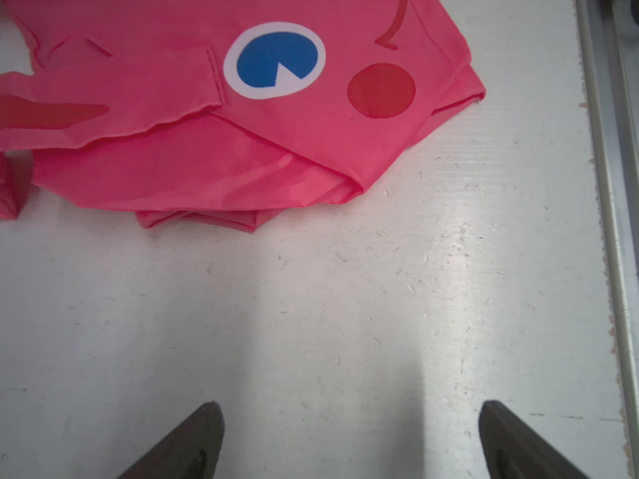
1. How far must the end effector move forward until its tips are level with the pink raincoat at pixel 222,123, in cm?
Roughly 9.0 cm ahead of the tips.
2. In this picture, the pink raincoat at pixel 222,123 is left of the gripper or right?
Left!
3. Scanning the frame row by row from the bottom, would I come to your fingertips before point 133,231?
Yes.
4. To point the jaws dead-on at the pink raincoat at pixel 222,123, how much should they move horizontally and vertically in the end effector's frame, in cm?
The gripper should go 5.5 cm to the left and 7.9 cm up.
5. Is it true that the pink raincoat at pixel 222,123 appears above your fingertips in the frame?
Yes.
